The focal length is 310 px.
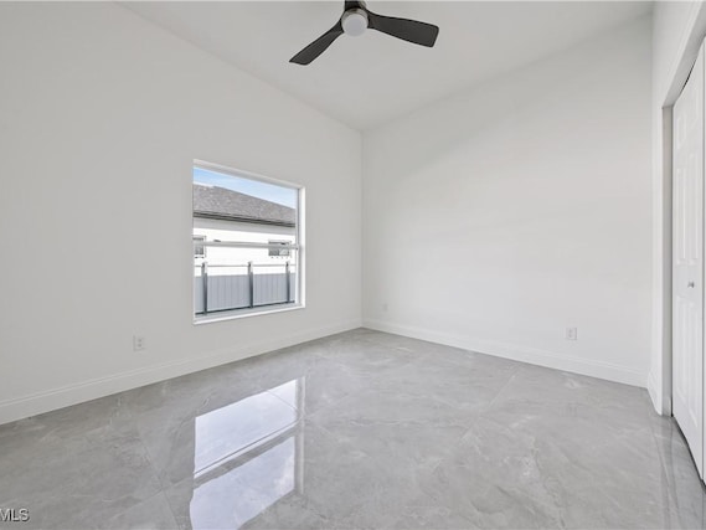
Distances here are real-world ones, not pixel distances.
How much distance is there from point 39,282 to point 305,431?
207 centimetres

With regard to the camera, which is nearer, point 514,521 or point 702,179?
point 514,521

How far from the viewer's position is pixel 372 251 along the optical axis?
15.3ft

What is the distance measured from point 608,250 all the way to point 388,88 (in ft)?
9.00

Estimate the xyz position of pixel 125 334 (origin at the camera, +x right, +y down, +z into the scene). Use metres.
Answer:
(-1.85, 0.56, 2.45)

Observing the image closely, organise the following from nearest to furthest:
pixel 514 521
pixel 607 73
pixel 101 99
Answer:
1. pixel 514 521
2. pixel 101 99
3. pixel 607 73

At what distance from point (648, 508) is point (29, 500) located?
2.66m

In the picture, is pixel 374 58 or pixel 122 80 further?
pixel 374 58

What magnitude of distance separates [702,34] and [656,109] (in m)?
0.93

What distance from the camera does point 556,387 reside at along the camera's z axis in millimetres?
2636

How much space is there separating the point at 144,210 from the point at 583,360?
409cm

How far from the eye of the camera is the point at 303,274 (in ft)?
13.0

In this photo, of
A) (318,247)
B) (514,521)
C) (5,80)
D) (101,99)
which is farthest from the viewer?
(318,247)

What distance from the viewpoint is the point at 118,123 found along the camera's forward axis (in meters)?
2.39

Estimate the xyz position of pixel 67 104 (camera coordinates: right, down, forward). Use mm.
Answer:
(-2055, -1150, 2153)

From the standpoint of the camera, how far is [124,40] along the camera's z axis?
2421mm

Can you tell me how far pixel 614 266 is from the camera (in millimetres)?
2812

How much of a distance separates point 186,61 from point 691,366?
4271 millimetres

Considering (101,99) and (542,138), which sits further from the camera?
(542,138)

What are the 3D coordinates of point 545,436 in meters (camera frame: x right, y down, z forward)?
(1.14, 1.02, 1.92)

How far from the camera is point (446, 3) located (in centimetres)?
244

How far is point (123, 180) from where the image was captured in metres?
2.42

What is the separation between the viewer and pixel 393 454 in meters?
1.71
